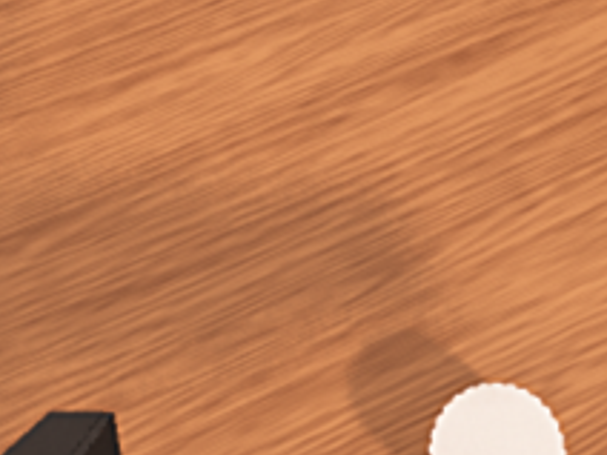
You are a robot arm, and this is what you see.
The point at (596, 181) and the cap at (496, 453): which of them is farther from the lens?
point at (596, 181)
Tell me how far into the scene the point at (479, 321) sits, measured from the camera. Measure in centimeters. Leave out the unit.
17.5
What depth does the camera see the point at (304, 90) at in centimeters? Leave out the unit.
21.0
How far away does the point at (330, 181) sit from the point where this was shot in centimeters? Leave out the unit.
19.7
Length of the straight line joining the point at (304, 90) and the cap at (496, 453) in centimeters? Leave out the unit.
11.4
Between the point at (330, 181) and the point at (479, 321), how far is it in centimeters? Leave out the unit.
5.4
